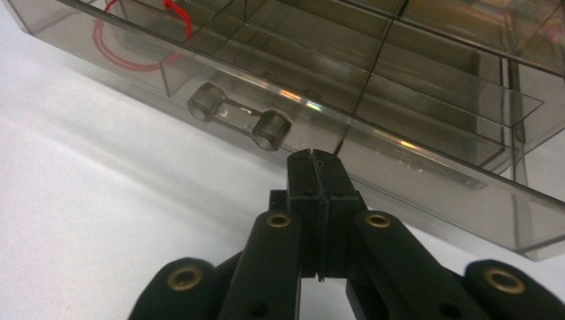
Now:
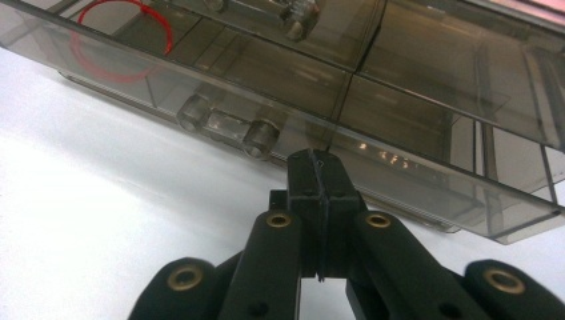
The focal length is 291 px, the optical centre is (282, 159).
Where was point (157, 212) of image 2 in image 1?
[208, 155]
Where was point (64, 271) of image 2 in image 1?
[131, 196]
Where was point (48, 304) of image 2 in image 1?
[120, 220]
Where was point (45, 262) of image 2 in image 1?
[116, 188]
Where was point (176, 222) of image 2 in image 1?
[225, 163]
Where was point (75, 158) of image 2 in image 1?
[136, 107]
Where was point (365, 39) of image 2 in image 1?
out of view
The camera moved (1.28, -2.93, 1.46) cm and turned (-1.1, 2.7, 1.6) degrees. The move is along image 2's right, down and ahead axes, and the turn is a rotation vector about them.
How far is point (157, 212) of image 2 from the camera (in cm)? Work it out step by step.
In image 1: (208, 155)
Lens distortion: small
Without the rotation = (208, 155) rotated by (1.1, -2.7, -1.6) degrees = (193, 152)
Shift in y = 152 - 212 = -60 px
Pixels from centre = 152 - 159 = -7 px
Depth = (focal length · move down - pixels from centre · move ahead) / shift = (291 · (-2.93) - (-7) · 1.46) / (-60) = (-852.63 - (-10.22)) / (-60) = -842.41 / (-60) = 14.0 cm
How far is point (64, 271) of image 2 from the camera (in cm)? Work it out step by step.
In image 1: (131, 196)
Lens distortion: small
Without the rotation = (131, 196) rotated by (1.1, -2.7, -1.6) degrees = (115, 196)
Shift in y = 196 - 271 = -75 px
Pixels from centre = 196 - 159 = 37 px
Depth = (focal length · move down - pixels from centre · move ahead) / shift = (291 · (-2.93) - 37 · 1.46) / (-75) = (-852.63 - 54.02) / (-75) = -906.65 / (-75) = 12.1 cm
